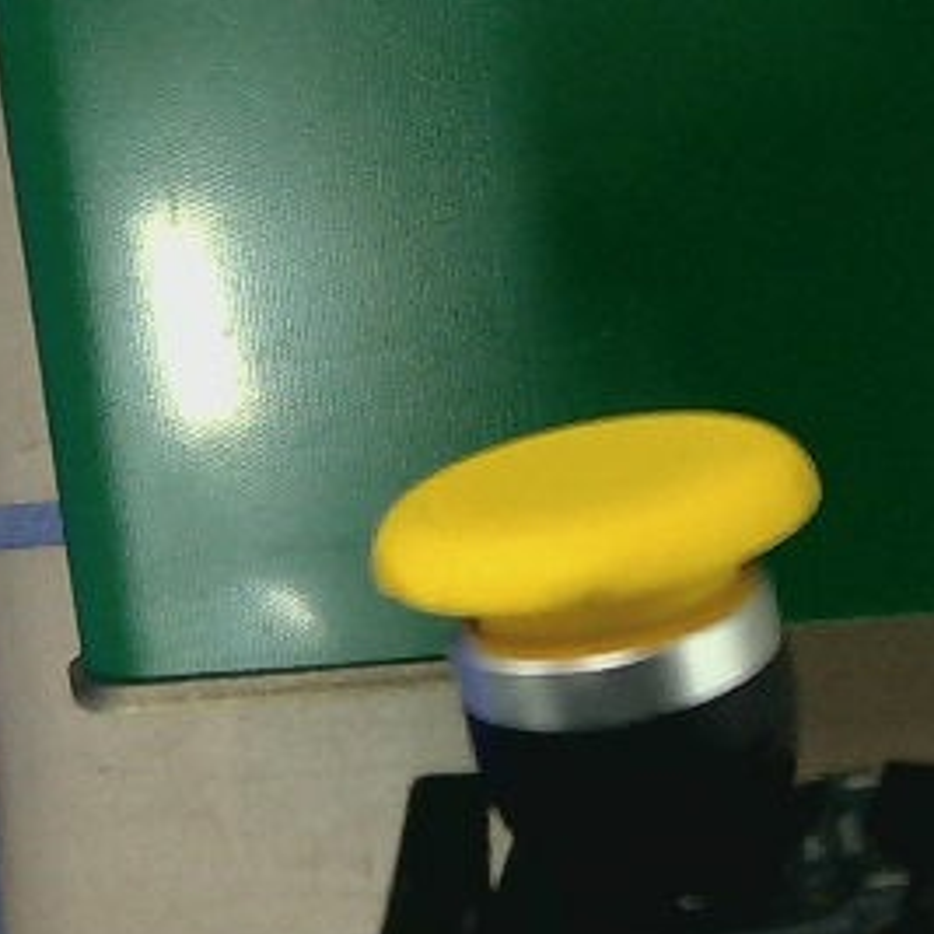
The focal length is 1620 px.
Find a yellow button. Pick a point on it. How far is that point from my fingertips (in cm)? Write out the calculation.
Where the fingertips would meet: at (708, 864), depth ≈ 16.0 cm
Yellow button: at (592, 536), depth ≈ 14.9 cm
Ahead = object depth - fingertip depth = 14.9 - 16.0 = -1.1 cm
Right of the fingertips ≈ -1.2 cm
Down from the fingertips ≈ -3.4 cm
Total distance = √(ahead² + right² + down²) = √((-1.1)² + (-1.2)² + (-3.4)²) = 3.8 cm
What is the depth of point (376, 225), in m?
0.27
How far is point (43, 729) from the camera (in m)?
0.36
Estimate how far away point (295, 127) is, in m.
0.27
